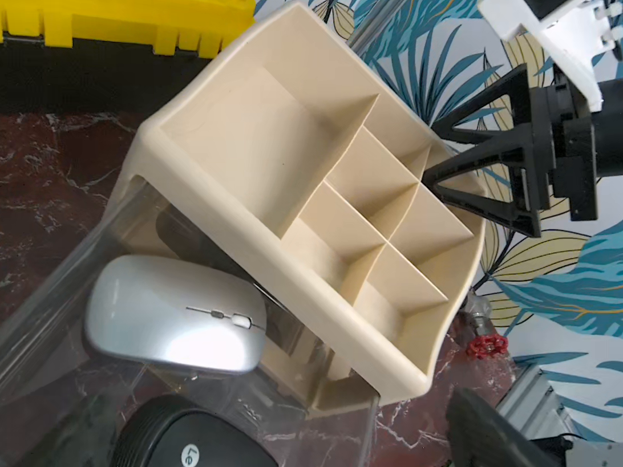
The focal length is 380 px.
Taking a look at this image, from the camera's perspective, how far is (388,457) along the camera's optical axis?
0.508 metres

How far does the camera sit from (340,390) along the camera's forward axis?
0.276m

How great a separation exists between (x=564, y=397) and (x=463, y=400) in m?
0.831

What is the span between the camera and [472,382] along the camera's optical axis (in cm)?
66.1

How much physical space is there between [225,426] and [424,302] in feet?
0.456

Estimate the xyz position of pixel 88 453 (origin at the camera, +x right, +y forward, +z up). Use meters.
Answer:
(-0.048, 0.084, -0.044)

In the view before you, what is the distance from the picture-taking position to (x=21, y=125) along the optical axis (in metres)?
0.387

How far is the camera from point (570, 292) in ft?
2.376

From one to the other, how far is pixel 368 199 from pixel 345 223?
0.049m

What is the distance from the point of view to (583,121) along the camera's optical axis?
0.749ft

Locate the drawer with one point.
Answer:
(12,353)

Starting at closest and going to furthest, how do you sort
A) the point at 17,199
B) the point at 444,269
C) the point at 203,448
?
1. the point at 203,448
2. the point at 444,269
3. the point at 17,199

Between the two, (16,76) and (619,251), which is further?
(619,251)

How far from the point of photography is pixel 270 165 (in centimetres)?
25.7

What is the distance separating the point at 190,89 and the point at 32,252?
0.269 meters

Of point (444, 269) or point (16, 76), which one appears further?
point (16, 76)

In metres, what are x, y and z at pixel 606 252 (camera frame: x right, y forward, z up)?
(0.476, 0.674, -0.025)

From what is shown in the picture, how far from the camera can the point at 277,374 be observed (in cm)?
28.0
